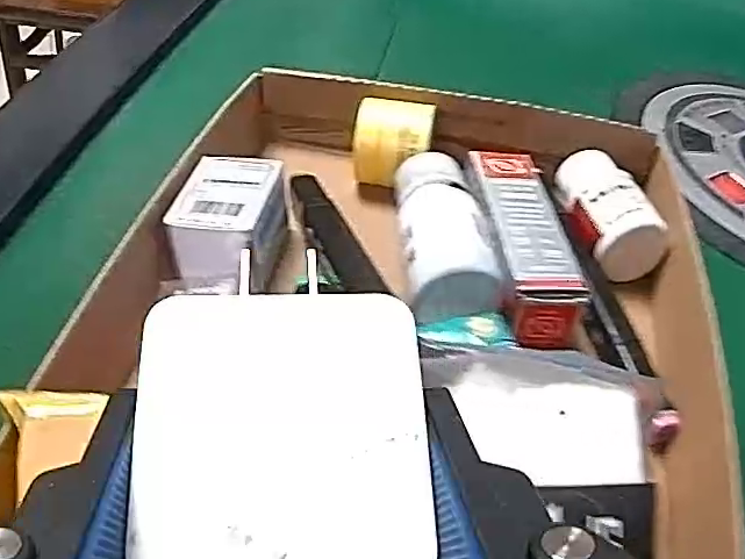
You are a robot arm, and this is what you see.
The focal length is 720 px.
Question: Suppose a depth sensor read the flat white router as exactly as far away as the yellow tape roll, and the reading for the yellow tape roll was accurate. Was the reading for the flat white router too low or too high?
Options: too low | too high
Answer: too high

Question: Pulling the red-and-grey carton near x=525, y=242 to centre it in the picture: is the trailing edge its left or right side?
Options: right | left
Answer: right

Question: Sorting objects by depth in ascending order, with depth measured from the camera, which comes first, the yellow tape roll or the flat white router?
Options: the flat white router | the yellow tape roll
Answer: the flat white router

